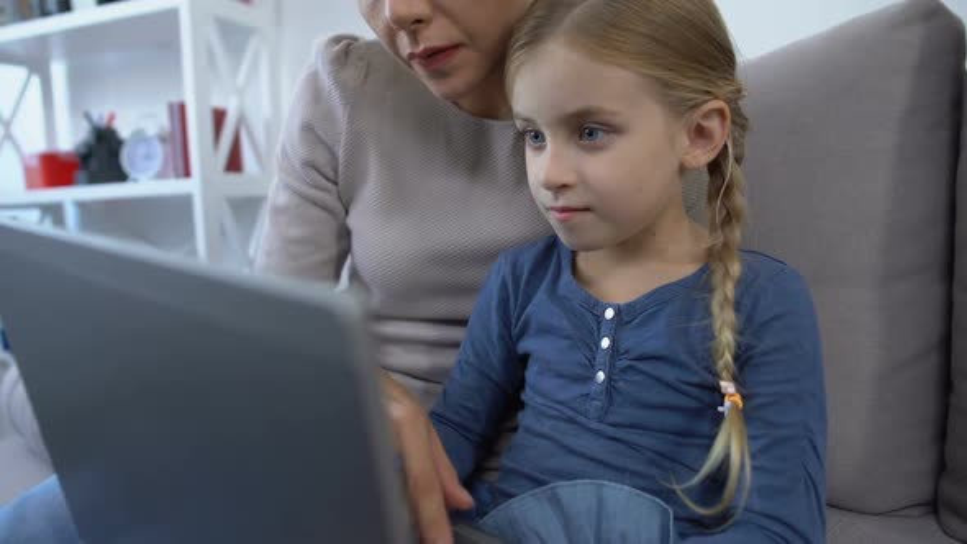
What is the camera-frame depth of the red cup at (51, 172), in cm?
192.6
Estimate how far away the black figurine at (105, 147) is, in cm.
185.4
